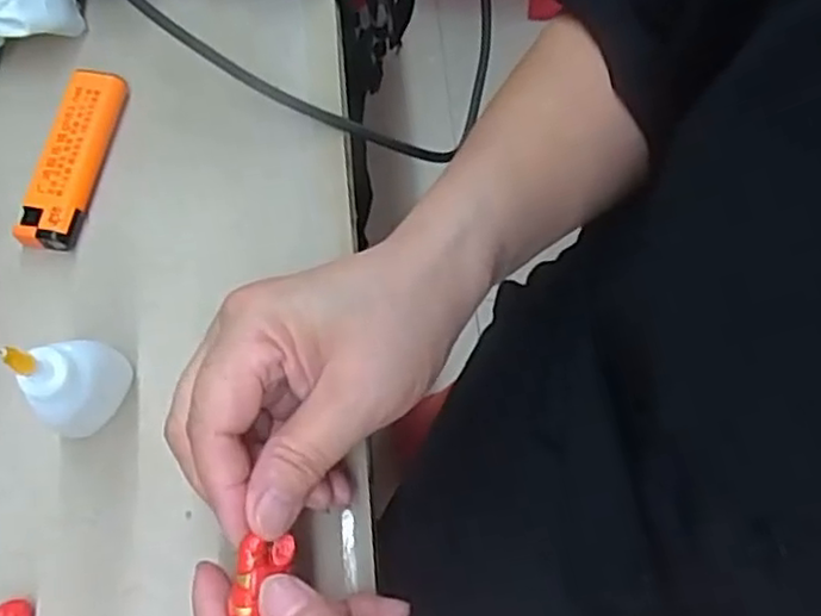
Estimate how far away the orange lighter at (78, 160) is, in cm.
33.0
